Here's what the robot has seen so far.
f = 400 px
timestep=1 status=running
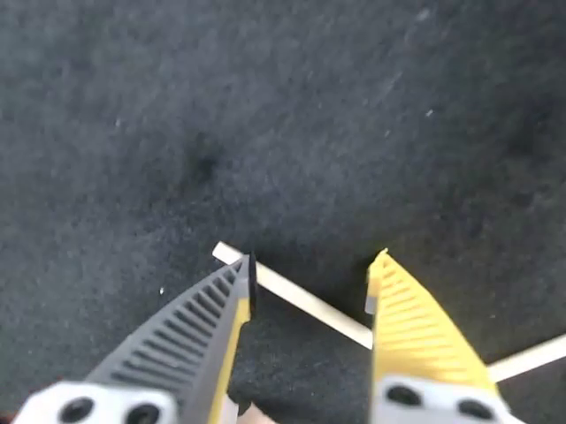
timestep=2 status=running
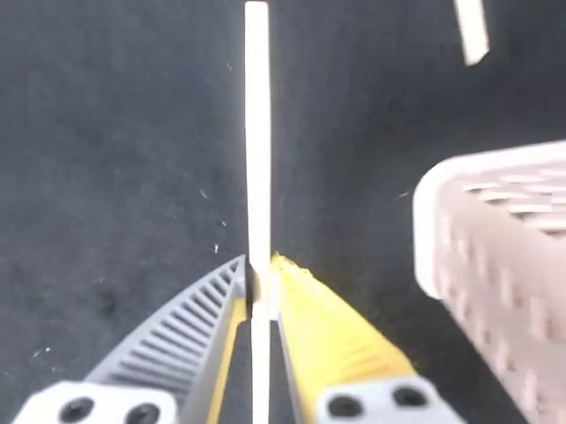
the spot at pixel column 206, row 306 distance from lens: 4 inches
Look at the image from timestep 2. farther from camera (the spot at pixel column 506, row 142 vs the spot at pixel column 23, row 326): the spot at pixel column 23, row 326
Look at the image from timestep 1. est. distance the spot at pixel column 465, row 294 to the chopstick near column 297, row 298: 2 inches
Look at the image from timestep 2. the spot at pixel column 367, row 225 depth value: 8 inches
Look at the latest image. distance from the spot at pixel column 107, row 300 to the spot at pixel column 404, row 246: 6 inches
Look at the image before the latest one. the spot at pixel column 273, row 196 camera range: 4 inches
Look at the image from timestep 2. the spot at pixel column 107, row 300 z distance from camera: 8 inches
